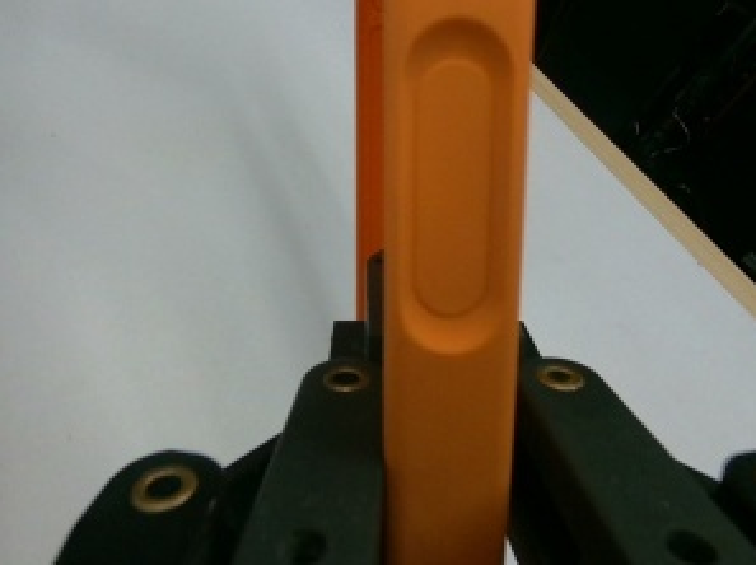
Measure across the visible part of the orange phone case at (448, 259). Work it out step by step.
Real size ≈ 1.3 cm
Endpoints: (385, 259), (520, 259)
Size in pixels = 520 - 385 = 135 px
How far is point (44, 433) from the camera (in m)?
0.174
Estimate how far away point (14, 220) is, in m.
0.222
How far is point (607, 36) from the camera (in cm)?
147.3
